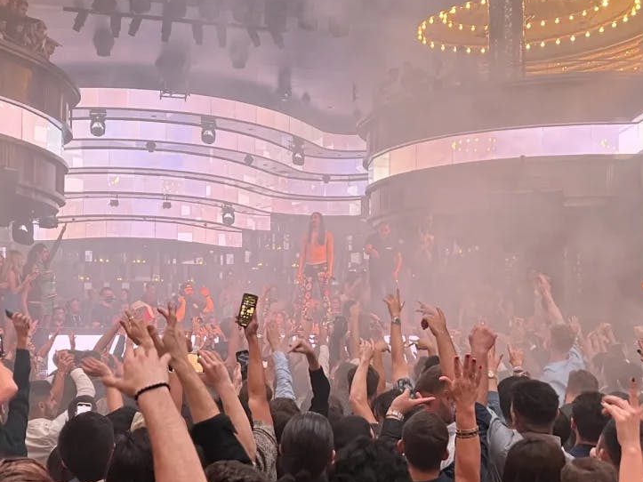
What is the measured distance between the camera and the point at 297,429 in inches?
102

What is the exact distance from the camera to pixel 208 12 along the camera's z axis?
52.9 feet

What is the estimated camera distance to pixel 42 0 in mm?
15742

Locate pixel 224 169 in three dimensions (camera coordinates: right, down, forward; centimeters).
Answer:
(-374, -274, 2842)

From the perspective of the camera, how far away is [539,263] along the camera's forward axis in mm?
14778

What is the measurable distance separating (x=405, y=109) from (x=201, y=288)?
31.2 feet

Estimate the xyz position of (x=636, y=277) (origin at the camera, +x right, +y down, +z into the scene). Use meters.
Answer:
(5.62, 0.66, 13.68)

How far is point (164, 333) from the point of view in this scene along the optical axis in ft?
6.95

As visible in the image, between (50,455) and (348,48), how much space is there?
17.4 metres

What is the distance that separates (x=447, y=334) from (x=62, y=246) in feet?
82.0

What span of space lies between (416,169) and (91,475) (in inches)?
560

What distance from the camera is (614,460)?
289cm

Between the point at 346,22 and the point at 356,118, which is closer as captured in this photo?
the point at 346,22

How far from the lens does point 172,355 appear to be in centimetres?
205

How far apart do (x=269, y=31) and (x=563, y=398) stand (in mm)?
12171

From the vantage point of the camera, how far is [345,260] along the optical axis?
87.3 feet

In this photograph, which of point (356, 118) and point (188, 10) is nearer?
point (188, 10)

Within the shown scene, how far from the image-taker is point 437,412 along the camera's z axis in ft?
12.4

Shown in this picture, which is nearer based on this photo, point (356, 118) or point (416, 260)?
point (416, 260)

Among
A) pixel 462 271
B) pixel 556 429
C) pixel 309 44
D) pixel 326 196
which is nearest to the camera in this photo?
pixel 556 429

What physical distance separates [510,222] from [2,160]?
31.8ft

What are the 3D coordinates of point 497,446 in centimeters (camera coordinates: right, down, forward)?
(77, 90, 326)

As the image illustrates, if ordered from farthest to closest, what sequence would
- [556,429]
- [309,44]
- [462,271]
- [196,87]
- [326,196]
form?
[326,196], [196,87], [309,44], [462,271], [556,429]
